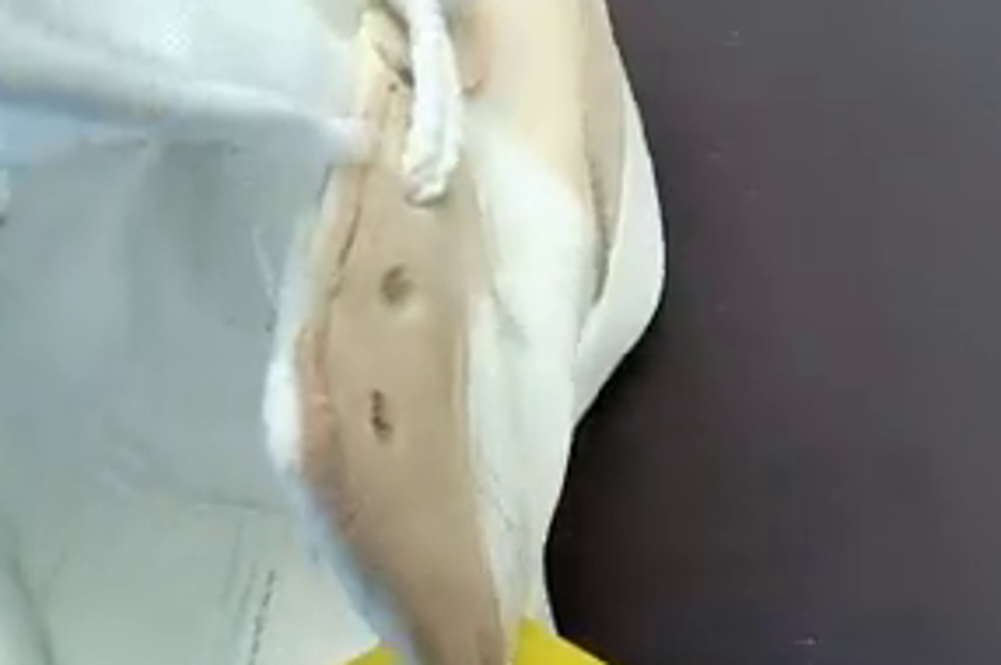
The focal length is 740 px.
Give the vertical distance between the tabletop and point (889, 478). about 0.0 centimeters
